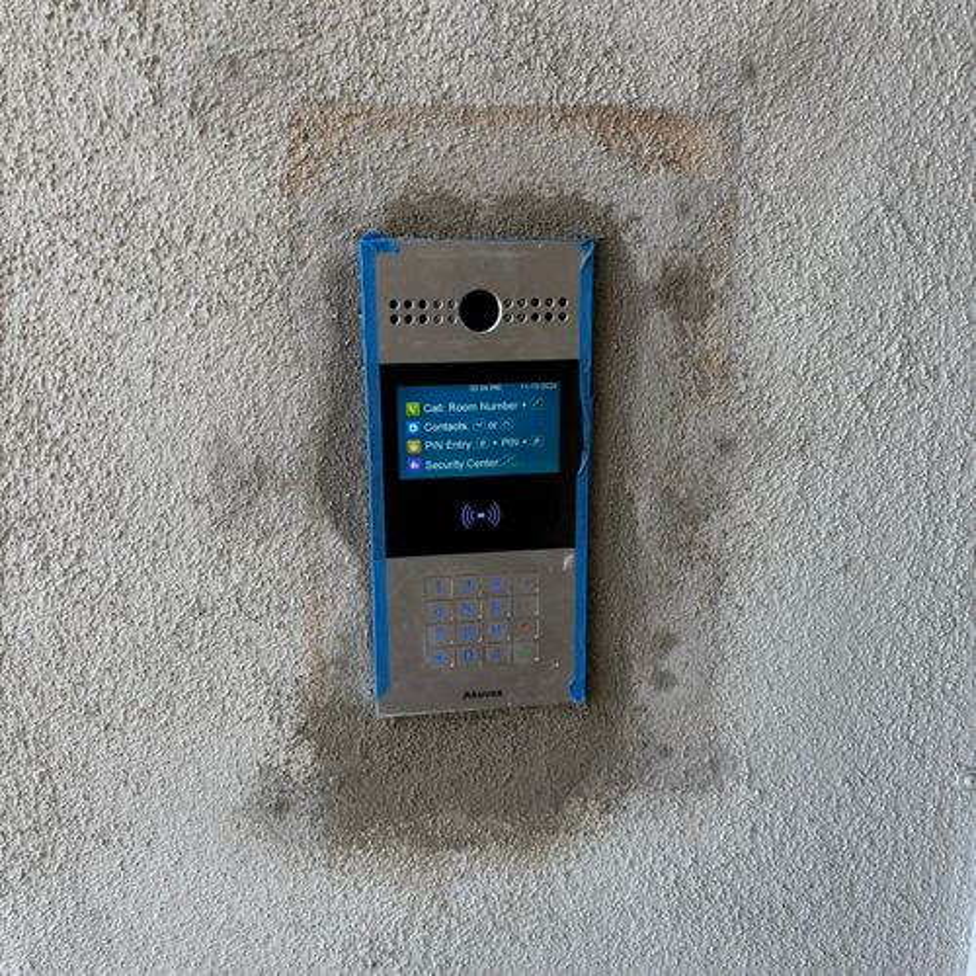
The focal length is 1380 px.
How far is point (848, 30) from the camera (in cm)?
83.7
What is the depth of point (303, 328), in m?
0.835
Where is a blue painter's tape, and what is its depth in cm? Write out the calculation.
Location: (375, 442)
Opposite edges: (367, 235), (379, 695)
Size in the image = √((379 - 367)² + (695 - 235)²) = 460 px
True size ≈ 27.5 cm
Distance = focal length × true size / size in the image = 1380 × 27.5 / 460 = 82.5 cm
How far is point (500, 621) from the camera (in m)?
0.881
